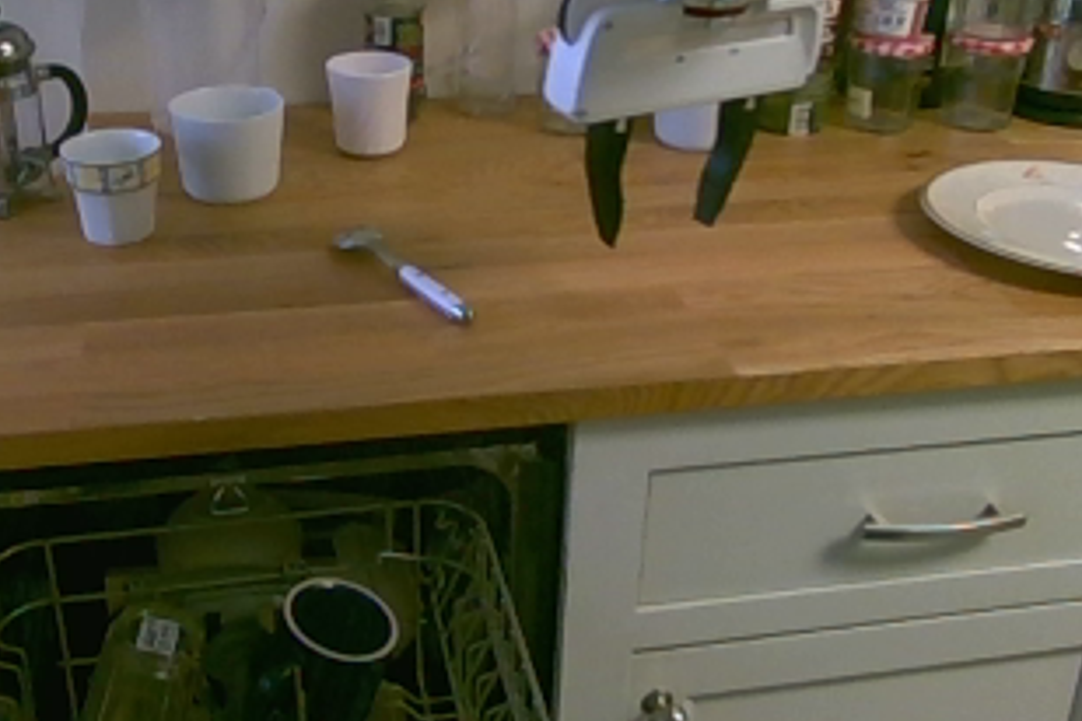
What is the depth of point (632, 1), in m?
0.842
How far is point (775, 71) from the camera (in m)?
0.922
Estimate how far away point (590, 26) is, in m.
0.834
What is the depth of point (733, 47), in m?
0.895
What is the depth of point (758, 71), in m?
0.914
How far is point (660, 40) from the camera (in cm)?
86.6
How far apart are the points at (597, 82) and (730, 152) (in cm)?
14.3
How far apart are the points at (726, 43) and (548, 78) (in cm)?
12.1
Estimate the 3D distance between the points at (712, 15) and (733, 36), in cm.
4.3
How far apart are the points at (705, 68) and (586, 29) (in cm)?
10.2
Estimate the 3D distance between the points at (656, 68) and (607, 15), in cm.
5.8
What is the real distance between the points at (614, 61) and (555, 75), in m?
0.037
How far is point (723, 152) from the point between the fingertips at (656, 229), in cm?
6.8
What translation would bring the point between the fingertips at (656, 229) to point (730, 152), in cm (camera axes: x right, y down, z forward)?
4.7, -5.2, -1.5
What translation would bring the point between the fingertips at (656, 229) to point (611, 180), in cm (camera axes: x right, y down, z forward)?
-3.9, -3.0, -5.6
